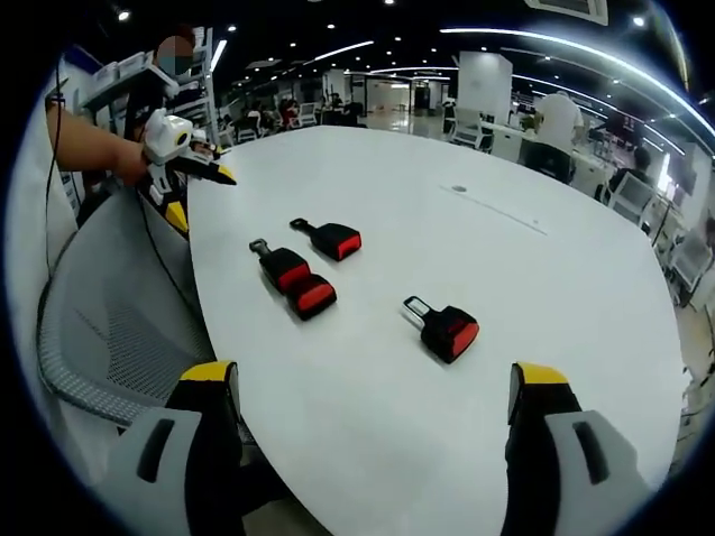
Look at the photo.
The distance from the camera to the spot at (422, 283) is 33.4 cm.
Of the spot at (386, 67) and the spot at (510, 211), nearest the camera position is the spot at (510, 211).
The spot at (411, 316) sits 28.6 cm from the camera.
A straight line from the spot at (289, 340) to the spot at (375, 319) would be 10.7 cm long.
